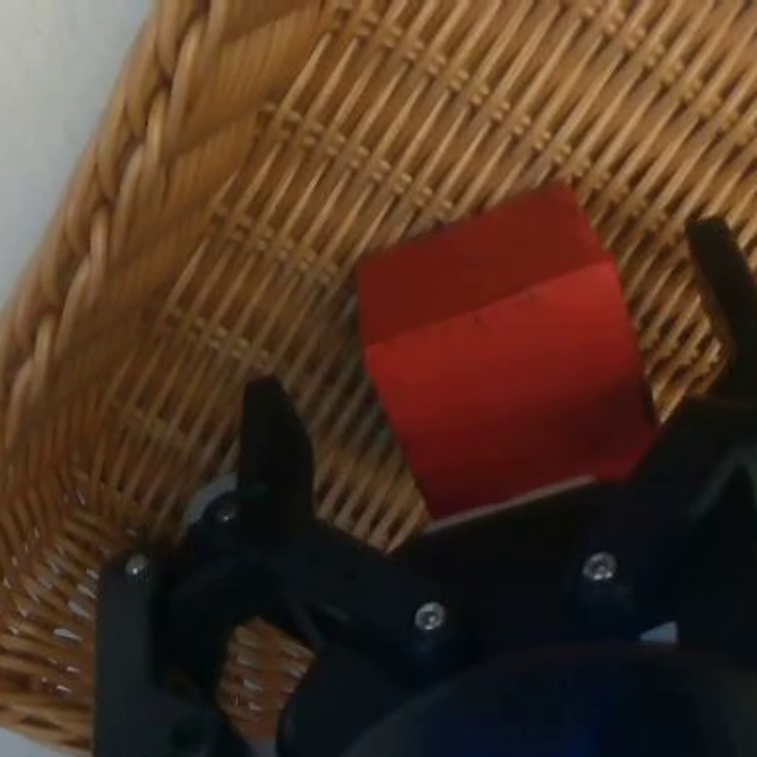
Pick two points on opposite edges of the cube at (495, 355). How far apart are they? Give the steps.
Real size ≈ 4.9 cm
Edge pixels: (376, 390), (629, 317)
Size in the image = sqrt((629 - 376)^2 + (390 - 317)^2) = 263 px
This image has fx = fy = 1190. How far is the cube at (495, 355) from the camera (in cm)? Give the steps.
Distance from the camera = focal length * real size / size in the image = 1190 * 4.9 / 263 = 22.2 cm
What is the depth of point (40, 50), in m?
0.259
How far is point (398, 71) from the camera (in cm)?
25.2
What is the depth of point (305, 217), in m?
0.268
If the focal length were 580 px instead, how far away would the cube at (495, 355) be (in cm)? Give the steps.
Distance from the camera = focal length * real size / size in the image = 580 * 4.9 / 263 = 10.8 cm
